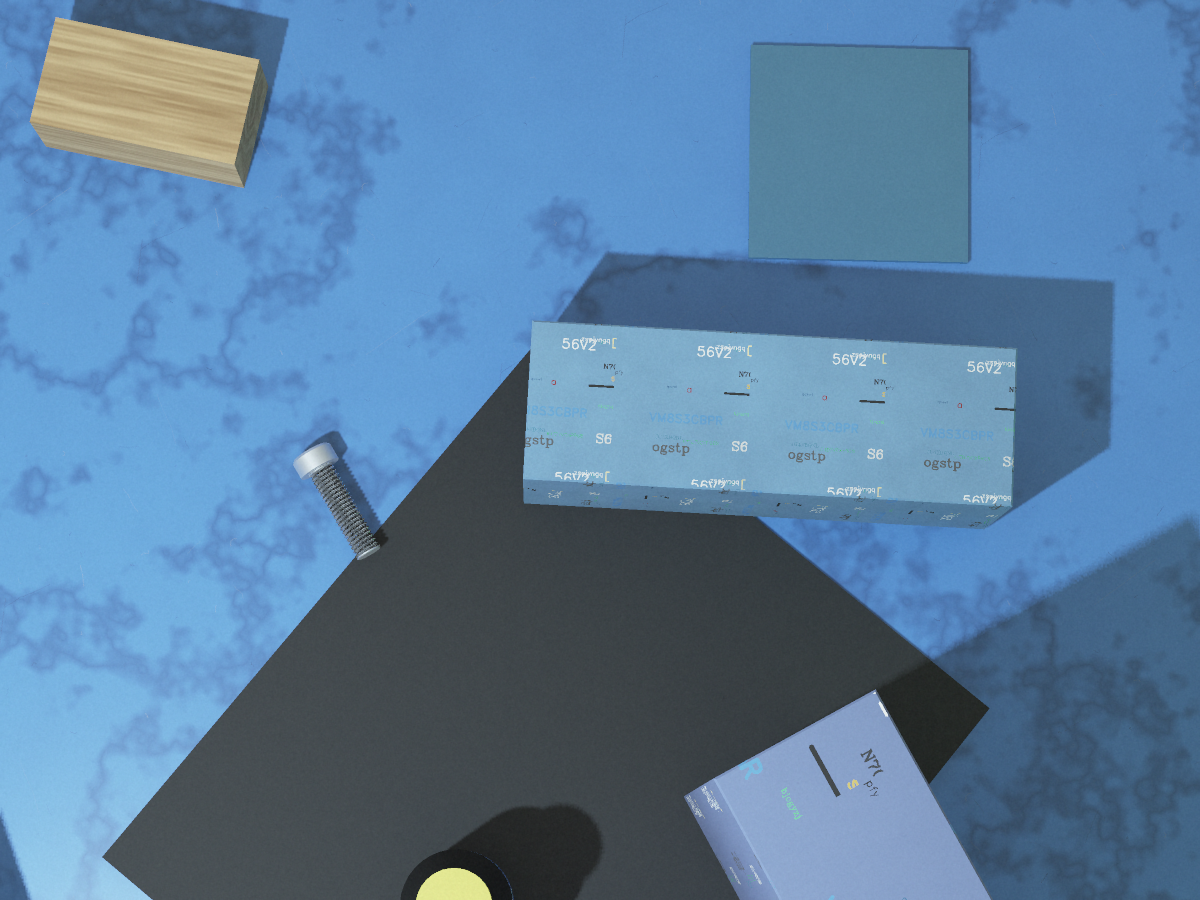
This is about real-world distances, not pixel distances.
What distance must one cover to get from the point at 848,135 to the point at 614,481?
0.213m

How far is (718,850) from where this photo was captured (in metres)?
1.166

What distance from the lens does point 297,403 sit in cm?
122.8

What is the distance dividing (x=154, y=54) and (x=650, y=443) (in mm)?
279

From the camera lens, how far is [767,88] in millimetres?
1252

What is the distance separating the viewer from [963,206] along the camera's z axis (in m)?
1.245

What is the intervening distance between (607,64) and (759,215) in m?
0.098

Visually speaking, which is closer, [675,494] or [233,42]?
[675,494]

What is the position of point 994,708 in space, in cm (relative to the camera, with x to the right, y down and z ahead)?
(17.2, 11.3, 121.4)

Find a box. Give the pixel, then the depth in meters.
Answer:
(769, 425), 1.153 meters

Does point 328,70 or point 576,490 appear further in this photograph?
point 328,70

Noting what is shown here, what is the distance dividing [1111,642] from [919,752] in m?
0.098

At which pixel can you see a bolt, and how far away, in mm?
[336, 497], 1205 mm

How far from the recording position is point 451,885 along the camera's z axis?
1089 millimetres

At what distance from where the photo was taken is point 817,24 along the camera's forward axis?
1.260 m

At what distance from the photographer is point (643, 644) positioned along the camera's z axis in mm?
1213

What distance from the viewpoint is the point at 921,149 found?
124.9 cm

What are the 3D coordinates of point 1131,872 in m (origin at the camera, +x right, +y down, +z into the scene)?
(0.230, 0.183, 1.204)
